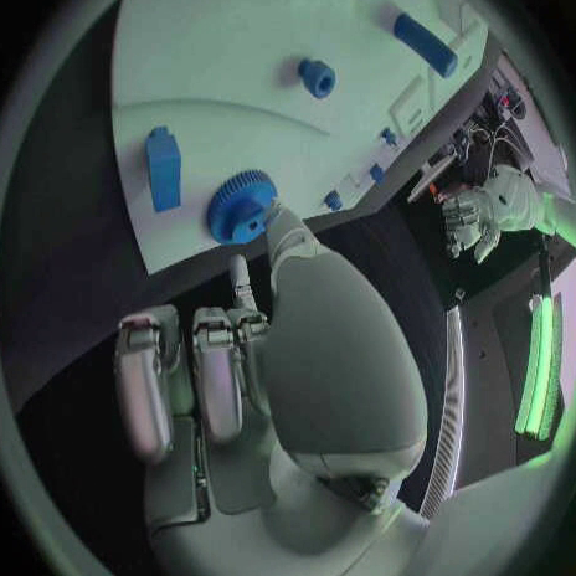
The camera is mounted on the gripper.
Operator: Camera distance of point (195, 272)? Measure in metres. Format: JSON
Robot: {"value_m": 0.177}
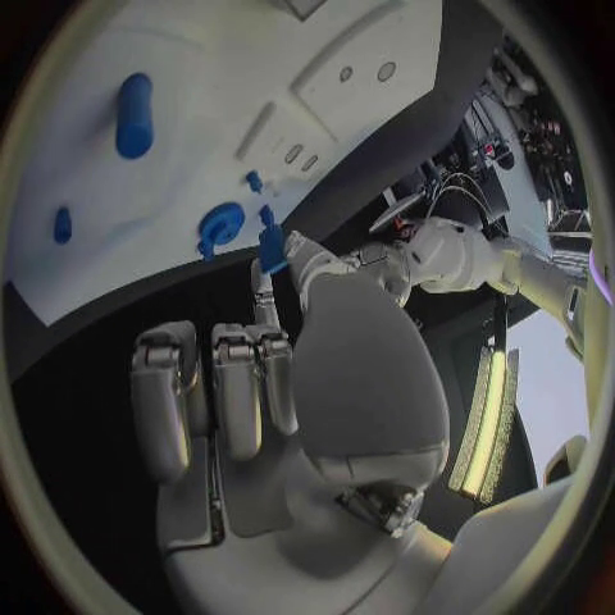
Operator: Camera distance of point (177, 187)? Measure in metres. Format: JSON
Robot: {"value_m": 0.110}
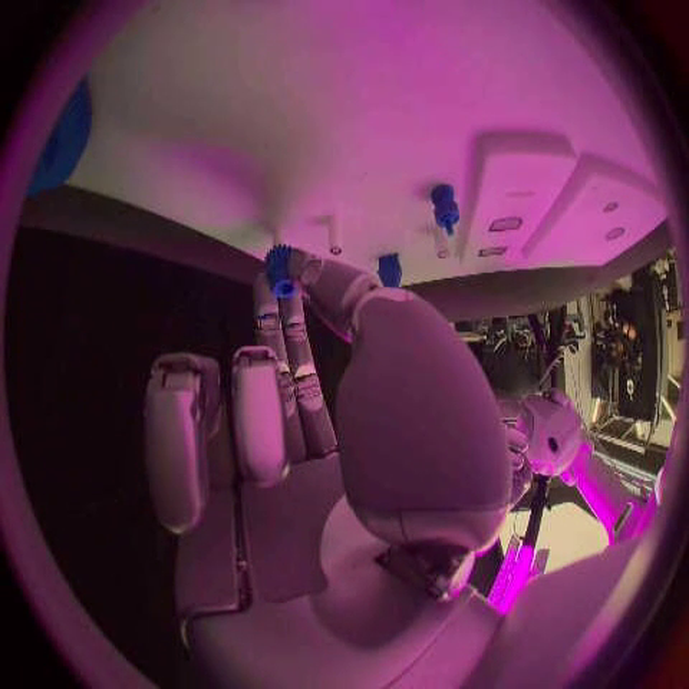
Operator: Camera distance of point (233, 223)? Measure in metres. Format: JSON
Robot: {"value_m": 0.105}
